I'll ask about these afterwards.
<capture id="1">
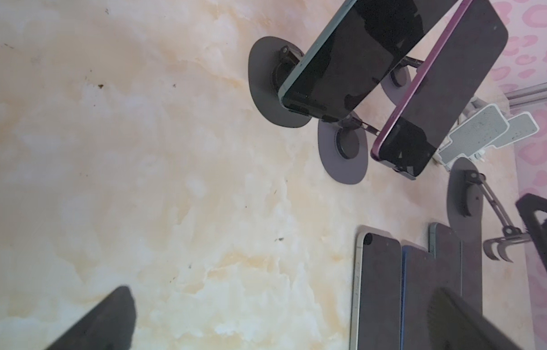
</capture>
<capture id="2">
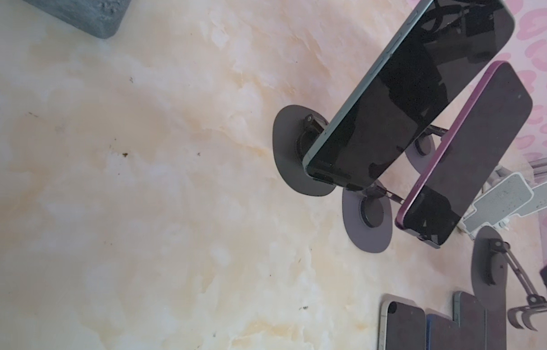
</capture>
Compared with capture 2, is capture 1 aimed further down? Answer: Yes.
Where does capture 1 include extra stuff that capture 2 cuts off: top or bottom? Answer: Bottom.
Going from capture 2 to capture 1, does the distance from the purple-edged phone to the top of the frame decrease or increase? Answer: Decrease.
